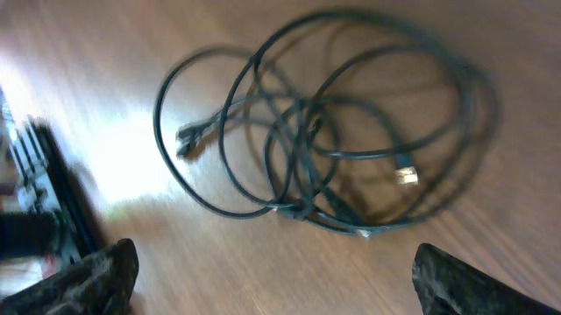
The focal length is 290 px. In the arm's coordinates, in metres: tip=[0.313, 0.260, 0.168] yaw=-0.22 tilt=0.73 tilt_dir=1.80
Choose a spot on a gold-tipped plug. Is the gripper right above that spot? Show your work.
Gold-tipped plug: at (406, 174)
Going straight down, the gripper lands at: (349, 234)
Offset right in the picture: about 0.051 m
Offset up in the picture: about 0.051 m
Picture right, in the arm's axes = (cos(yaw), sin(yaw)) = (cos(-0.22), sin(-0.22)) = (0.976, -0.218)
Picture up, in the arm's axes = (-sin(yaw), cos(yaw)) = (0.218, 0.976)
Move = offset right * picture right + offset up * picture up = 0.051 * (0.976, -0.218) + 0.051 * (0.218, 0.976) = (0.061, 0.039) m
Target = tip + move = (0.313, 0.260) + (0.061, 0.039) = (0.374, 0.299) m
Distance to move = sqrt(0.061^2 + 0.039^2) = 0.072 m
Lined up (within 0.02 m)? 0.072 >= 0.02, so no
